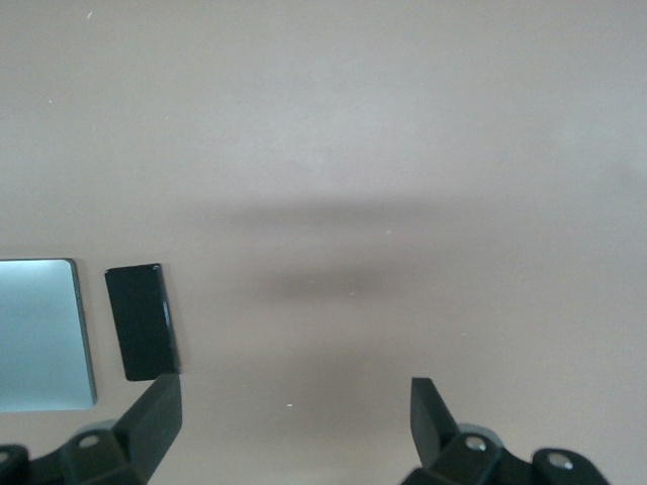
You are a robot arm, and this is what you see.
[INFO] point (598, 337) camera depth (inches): 21
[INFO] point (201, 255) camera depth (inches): 20
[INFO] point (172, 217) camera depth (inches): 20
